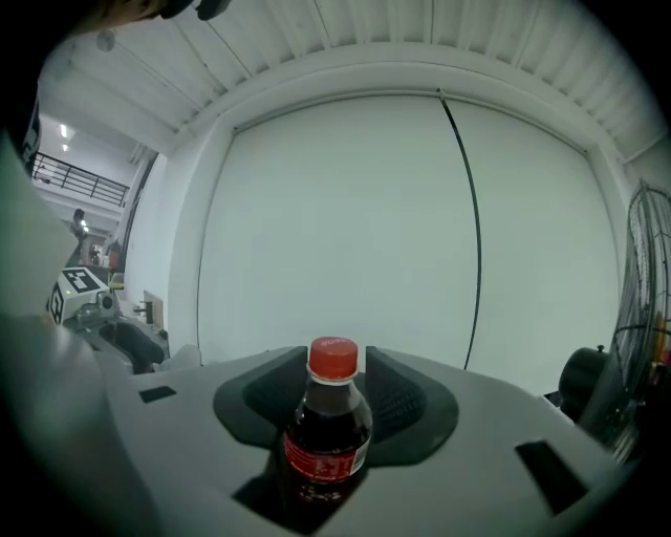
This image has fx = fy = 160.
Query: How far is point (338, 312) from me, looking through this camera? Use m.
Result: Its depth is about 0.694 meters.
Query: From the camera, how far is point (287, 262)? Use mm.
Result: The depth is 777 millimeters.
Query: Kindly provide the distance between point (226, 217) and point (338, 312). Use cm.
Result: It's about 96.8 centimeters.
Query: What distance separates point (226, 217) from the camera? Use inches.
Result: It's about 36.9 inches away.
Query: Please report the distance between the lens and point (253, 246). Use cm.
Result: The depth is 84.5 centimeters.
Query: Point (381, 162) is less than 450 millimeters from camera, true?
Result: No
